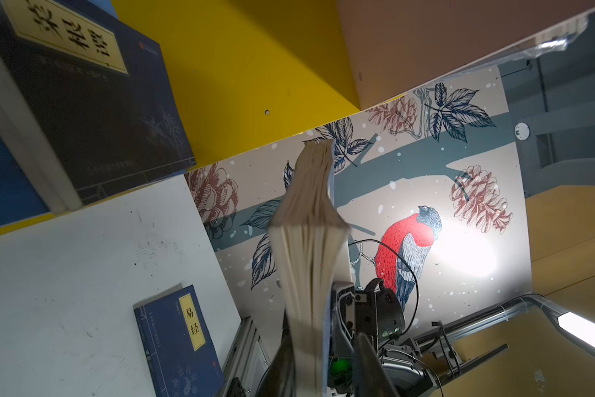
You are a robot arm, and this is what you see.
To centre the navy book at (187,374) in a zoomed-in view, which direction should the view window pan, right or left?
Left
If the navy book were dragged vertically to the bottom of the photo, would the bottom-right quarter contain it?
No
